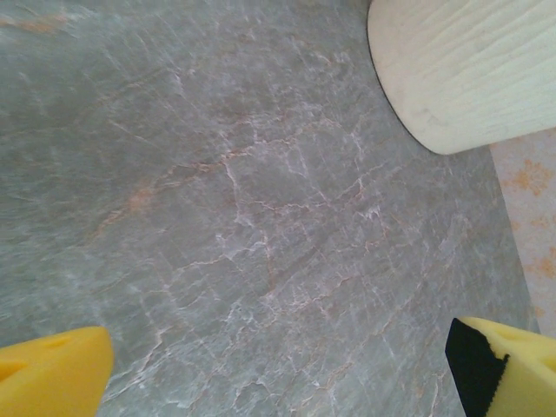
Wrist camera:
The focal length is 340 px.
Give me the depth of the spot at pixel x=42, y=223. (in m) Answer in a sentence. From the lens, the spot at pixel x=42, y=223 is about 0.155 m away.
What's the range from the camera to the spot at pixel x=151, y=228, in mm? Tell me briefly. The depth of the spot at pixel x=151, y=228 is 185 mm.
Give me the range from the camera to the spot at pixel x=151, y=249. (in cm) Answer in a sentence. Along the camera's viewing axis, the spot at pixel x=151, y=249 is 18.3 cm out.
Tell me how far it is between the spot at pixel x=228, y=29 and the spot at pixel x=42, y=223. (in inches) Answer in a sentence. The actual distance between the spot at pixel x=228, y=29 and the spot at pixel x=42, y=223 is close to 7.2 in.
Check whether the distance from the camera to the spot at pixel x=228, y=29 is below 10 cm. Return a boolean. False
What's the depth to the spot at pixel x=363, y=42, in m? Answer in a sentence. The distance between the lens and the spot at pixel x=363, y=42 is 0.365 m.
